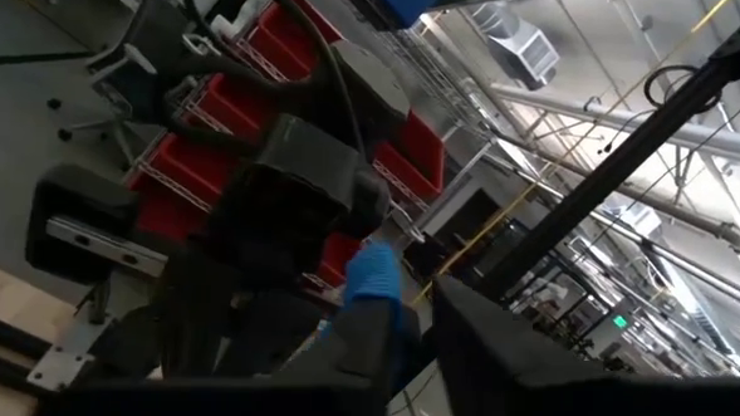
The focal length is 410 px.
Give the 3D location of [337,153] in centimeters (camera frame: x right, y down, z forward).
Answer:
(-1.5, -2.5, 18.7)

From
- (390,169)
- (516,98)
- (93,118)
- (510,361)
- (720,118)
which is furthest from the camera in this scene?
(516,98)

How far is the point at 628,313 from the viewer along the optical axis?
180.15 inches

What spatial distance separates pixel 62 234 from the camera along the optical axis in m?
0.174

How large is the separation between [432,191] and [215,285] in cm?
219.1

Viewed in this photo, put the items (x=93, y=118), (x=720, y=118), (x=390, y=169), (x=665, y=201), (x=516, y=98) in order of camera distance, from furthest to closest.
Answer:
(x=516, y=98) → (x=665, y=201) → (x=93, y=118) → (x=720, y=118) → (x=390, y=169)

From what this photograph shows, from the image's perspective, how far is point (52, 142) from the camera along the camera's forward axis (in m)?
2.369

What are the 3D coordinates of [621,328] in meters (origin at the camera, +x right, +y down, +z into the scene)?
(2.907, 1.396, 4.598)

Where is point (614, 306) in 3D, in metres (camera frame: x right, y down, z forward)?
(2.839, 1.136, 4.617)

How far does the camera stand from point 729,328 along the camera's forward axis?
4.123 meters

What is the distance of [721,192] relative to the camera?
3.065m

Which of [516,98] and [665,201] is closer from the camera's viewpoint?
[665,201]

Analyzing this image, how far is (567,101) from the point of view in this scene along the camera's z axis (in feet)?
12.713

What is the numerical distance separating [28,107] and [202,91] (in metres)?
1.556

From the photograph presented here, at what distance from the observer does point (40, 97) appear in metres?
2.650

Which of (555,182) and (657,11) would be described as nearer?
(657,11)

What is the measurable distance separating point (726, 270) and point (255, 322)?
4589mm

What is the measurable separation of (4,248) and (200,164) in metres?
0.807

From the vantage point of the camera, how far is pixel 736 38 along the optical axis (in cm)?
55.3

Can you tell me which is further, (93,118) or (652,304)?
(652,304)

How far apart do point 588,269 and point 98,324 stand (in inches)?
199.35

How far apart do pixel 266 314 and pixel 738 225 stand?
414.7 cm

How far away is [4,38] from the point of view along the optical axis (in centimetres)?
291.3
